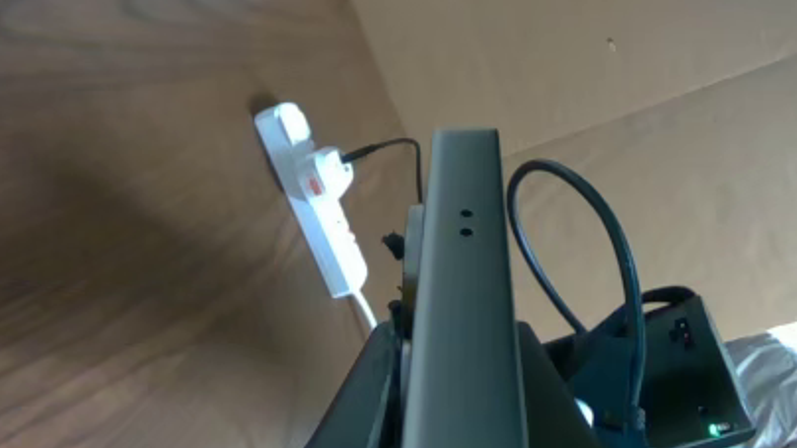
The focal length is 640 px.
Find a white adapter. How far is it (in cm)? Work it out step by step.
Location: (312, 172)
Edge pixels: (283, 104), (363, 280)
Span in pixels = sqrt((363 - 283)^2 + (280 - 104)^2) = 193 px
True span: about 20.3 cm
Depth = focal length * true span / span in pixels = 640 * 20.3 / 193 = 67.3 cm
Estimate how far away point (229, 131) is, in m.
0.590
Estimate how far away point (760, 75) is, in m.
0.944
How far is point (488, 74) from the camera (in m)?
1.015
